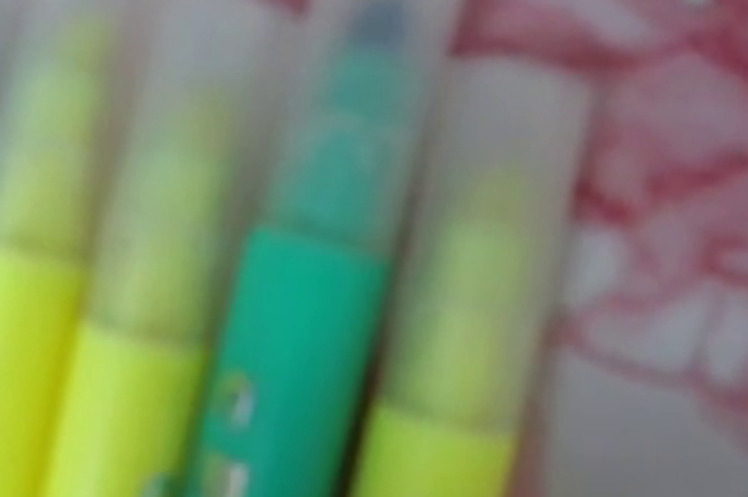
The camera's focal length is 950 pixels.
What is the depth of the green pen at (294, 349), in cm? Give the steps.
Actual size ≈ 1.5 cm
Opposite edges: (223, 330), (366, 370)
Apparent size = √((366 − 223)² + (370 − 330)²) = 148 px
Depth = focal length × actual size ÷ apparent size = 950 × 1.5 ÷ 148 = 9.6 cm
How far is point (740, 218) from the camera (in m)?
0.098
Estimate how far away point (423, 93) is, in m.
0.098
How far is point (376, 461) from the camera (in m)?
0.094
